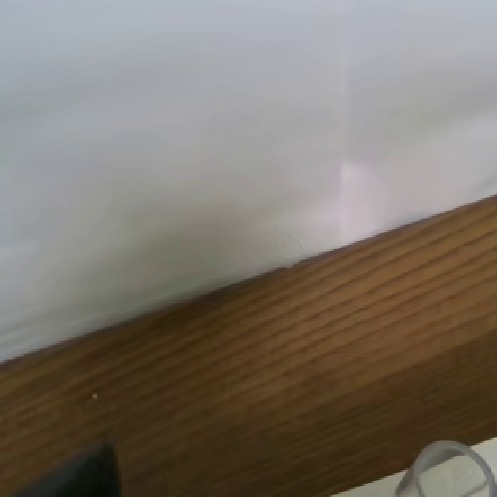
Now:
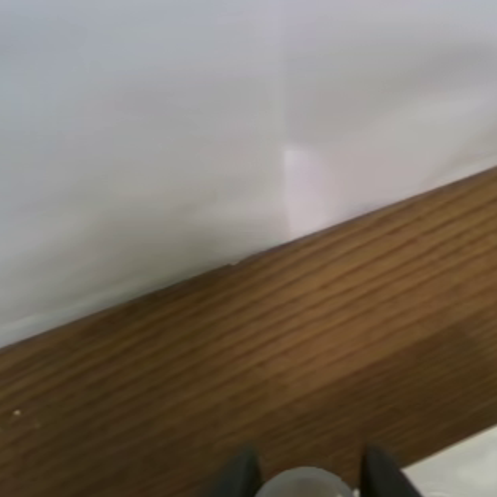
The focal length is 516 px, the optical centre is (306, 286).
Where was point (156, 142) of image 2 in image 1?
[231, 159]
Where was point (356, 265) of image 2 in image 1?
[402, 272]
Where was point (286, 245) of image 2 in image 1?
[337, 250]
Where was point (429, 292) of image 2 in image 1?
[470, 300]
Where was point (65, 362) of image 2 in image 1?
[137, 352]
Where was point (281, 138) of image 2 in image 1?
[341, 156]
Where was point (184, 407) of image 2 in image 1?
[245, 397]
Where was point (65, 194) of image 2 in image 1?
[149, 204]
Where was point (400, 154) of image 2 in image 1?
[447, 170]
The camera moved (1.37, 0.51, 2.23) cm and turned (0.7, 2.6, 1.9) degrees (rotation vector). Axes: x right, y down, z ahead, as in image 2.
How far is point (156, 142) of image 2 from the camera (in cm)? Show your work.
Match in image 1: (231, 159)
Lens distortion: small
Without the rotation = (231, 159) rotated by (-0.7, -2.6, -1.9) degrees = (203, 168)
Shift in x = 203 - 156 = 47 px
Pixels from centre = 203 - 306 = -103 px
Depth = (focal length * move right - pixels from centre * move ahead) / shift = (516 * 1.37 - (-103) * 2.23) / 47 = (706.92 - (-229.69)) / 47 = 936.61 / 47 = 19.9 cm
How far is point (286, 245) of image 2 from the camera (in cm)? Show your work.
Match in image 1: (337, 250)
Lens distortion: small
Without the rotation = (337, 250) rotated by (-0.7, -2.6, -1.9) degrees = (312, 256)
Shift in x = 312 - 286 = 26 px
Pixels from centre = 312 - 306 = 6 px
Depth = (focal length * move right - pixels from centre * move ahead) / shift = (516 * 1.37 - 6 * 2.23) / 26 = (706.92 - 13.38) / 26 = 693.54 / 26 = 26.7 cm
